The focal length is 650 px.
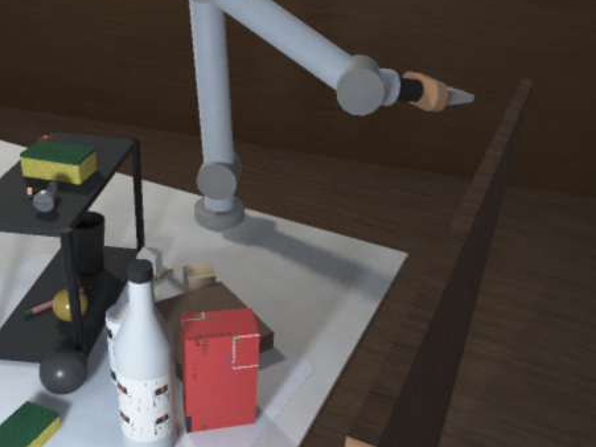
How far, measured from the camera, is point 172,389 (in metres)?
0.870

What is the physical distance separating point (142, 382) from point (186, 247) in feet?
1.952

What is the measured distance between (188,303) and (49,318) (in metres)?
0.239

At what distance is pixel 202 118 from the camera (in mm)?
1388

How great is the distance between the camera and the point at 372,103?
1191 mm

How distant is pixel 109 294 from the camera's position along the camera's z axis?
1.212 meters

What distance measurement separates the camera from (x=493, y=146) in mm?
878

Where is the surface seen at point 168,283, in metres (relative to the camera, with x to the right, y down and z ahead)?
(-0.255, 0.119, 1.281)

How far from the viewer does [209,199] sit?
1.476 m

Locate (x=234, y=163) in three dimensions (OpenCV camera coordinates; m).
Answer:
(-0.142, -0.135, 1.460)

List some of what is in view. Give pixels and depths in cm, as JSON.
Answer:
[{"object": "bolt", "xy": [46, 197], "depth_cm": 96.0}, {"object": "sponge", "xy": [58, 162], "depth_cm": 104.4}, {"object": "cup", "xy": [90, 243], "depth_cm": 121.7}]

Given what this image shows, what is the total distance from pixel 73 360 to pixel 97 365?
9.1 centimetres

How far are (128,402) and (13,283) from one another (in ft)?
1.706

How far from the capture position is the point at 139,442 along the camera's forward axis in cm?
88.1

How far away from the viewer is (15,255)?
1327mm
